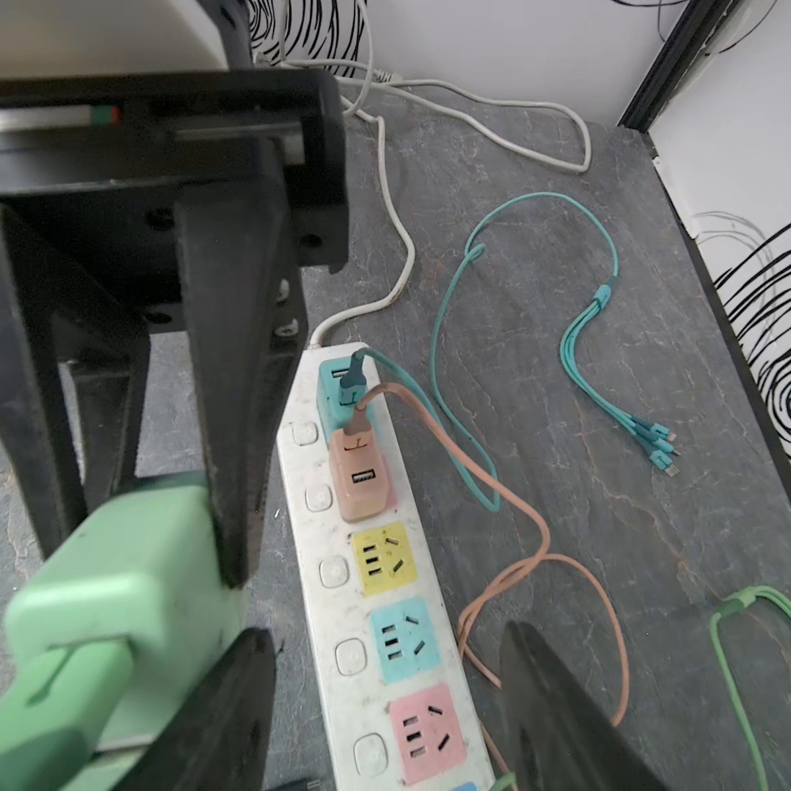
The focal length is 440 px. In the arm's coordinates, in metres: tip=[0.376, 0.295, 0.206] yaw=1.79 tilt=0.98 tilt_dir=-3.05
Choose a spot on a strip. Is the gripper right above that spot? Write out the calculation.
Strip: at (349, 616)
Spot straight below the gripper: (327, 650)
Gap right in the image ≈ 0.011 m
Gap up in the image ≈ 0.015 m
Image right, in the arm's axes = (cos(yaw), sin(yaw)) = (cos(1.79), sin(1.79)) = (-0.217, 0.976)
Image up, in the arm's axes = (-sin(yaw), cos(yaw)) = (-0.976, -0.217)
Move = gap right * image right + gap up * image up = 0.011 * (-0.217, 0.976) + 0.015 * (-0.976, -0.217) = (-0.017, 0.007) m
New position = tip + move = (0.376, 0.295) + (-0.017, 0.007) = (0.359, 0.302) m
Length of the move = sqrt((-0.017)^2 + 0.007^2) = 0.018 m
Lined up (within 0.02 m)? 0.018 < 0.02, so yes
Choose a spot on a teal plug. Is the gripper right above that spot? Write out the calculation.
Teal plug: at (336, 392)
Spot straight below the gripper: (327, 650)
Gap right in the image ≈ -0.008 m (as if seen from straight overhead; perspective puts the point's pixel right of the landing spot)
Gap up in the image ≈ 0.123 m
Image right, in the arm's axes = (cos(yaw), sin(yaw)) = (cos(1.79), sin(1.79)) = (-0.217, 0.976)
Image up, in the arm's axes = (-sin(yaw), cos(yaw)) = (-0.976, -0.217)
Move = gap right * image right + gap up * image up = -0.008 * (-0.217, 0.976) + 0.123 * (-0.976, -0.217) = (-0.118, -0.034) m
New position = tip + move = (0.376, 0.295) + (-0.118, -0.034) = (0.258, 0.261) m
Length of the move = sqrt((-0.118)^2 + (-0.034)^2) = 0.123 m
Lined up (within 0.02 m)? 0.123 >= 0.02, so no
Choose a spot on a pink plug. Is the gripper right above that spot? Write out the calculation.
Pink plug: at (362, 480)
Spot straight below the gripper: (327, 650)
Gap right in the image ≈ 0.009 m
Gap up in the image ≈ 0.075 m
Image right, in the arm's axes = (cos(yaw), sin(yaw)) = (cos(1.79), sin(1.79)) = (-0.217, 0.976)
Image up, in the arm's axes = (-sin(yaw), cos(yaw)) = (-0.976, -0.217)
Move = gap right * image right + gap up * image up = 0.009 * (-0.217, 0.976) + 0.075 * (-0.976, -0.217) = (-0.075, -0.007) m
New position = tip + move = (0.376, 0.295) + (-0.075, -0.007) = (0.301, 0.288) m
Length of the move = sqrt((-0.075)^2 + (-0.007)^2) = 0.075 m
Lined up (within 0.02 m)? 0.075 >= 0.02, so no
